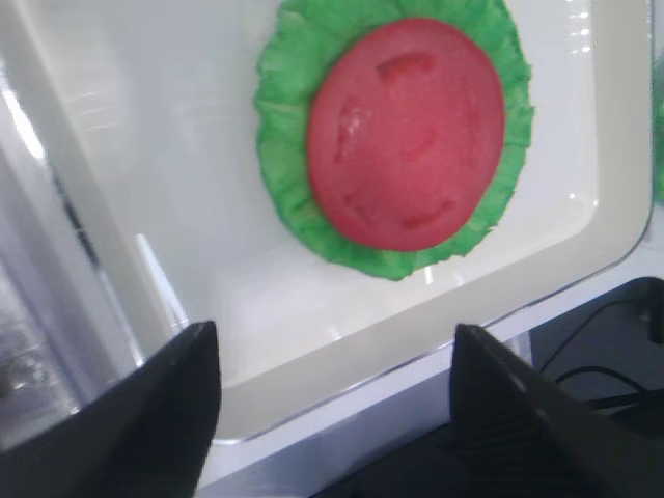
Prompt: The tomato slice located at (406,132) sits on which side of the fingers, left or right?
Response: My answer: right.

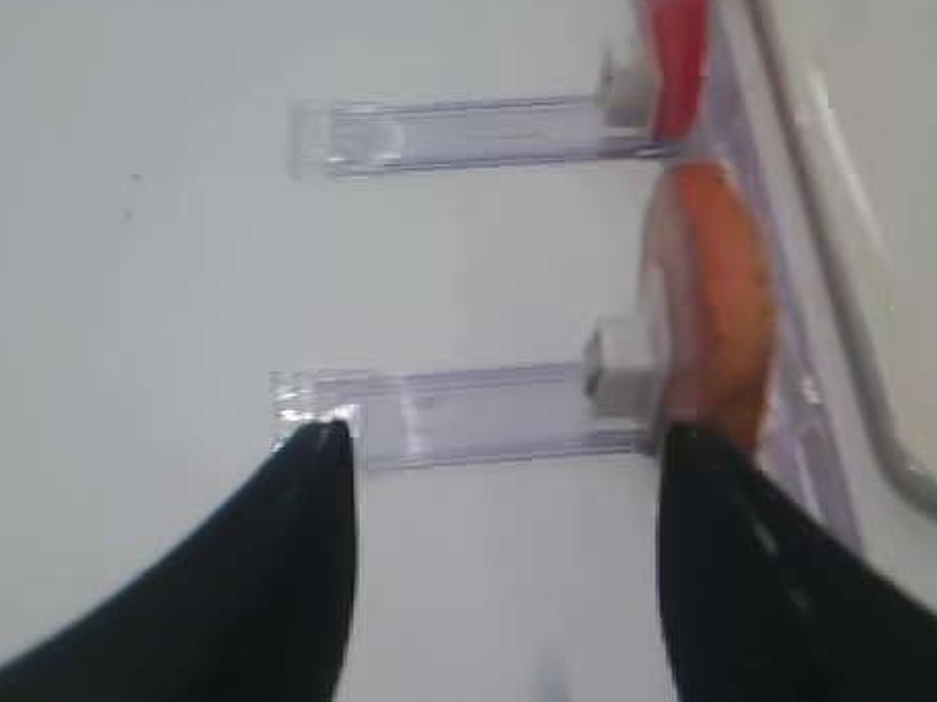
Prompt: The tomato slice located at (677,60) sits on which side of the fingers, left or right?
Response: My answer: right.

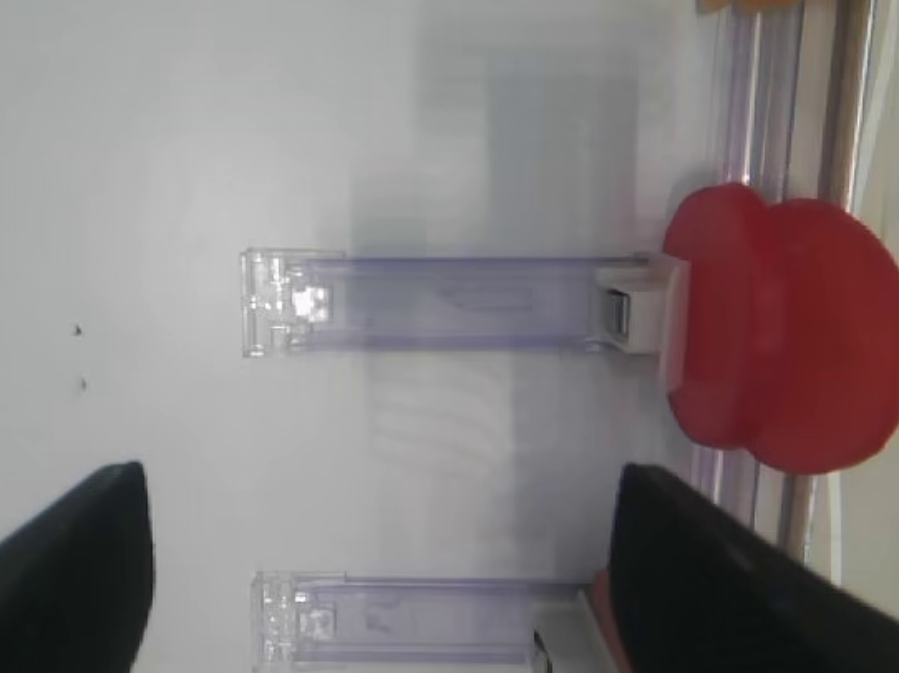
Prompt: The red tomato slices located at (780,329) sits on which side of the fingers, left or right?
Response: My answer: right.

